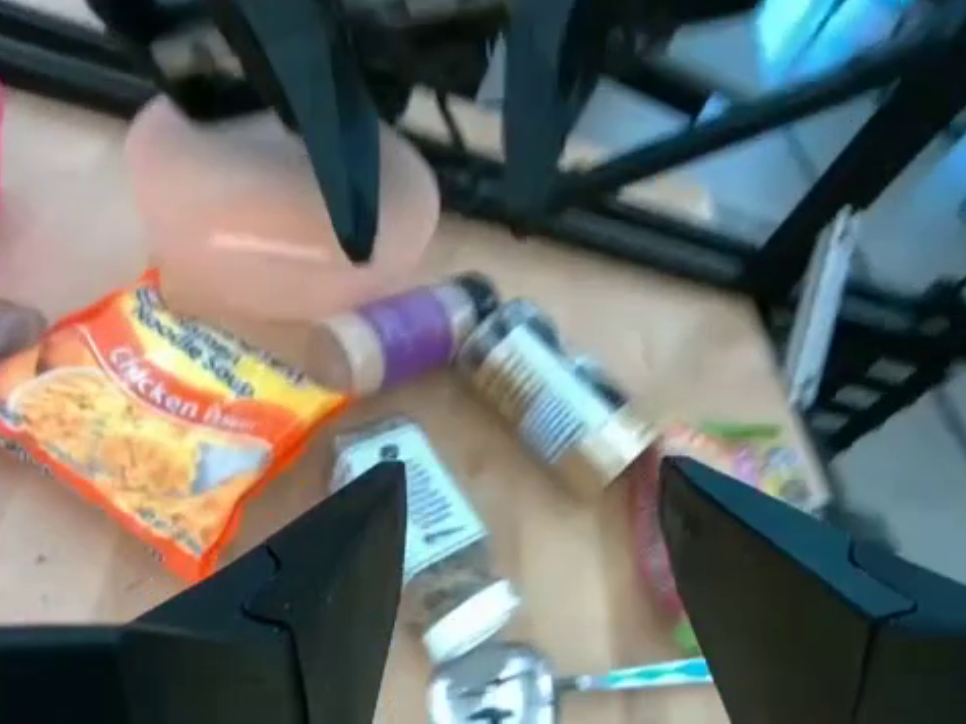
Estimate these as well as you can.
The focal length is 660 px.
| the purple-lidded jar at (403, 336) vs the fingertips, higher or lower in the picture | higher |
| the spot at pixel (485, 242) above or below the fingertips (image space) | above |
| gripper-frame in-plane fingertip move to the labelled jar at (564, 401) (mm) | right 40, down 82 |
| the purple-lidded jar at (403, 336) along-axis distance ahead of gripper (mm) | 239 |
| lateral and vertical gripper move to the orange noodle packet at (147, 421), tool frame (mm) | left 146, down 62 |
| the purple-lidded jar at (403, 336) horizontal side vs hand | left |
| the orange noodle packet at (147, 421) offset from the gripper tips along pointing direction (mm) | 156 |
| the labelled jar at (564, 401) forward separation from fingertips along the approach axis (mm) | 224 |
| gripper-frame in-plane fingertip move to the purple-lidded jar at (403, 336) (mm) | left 45, down 51 |
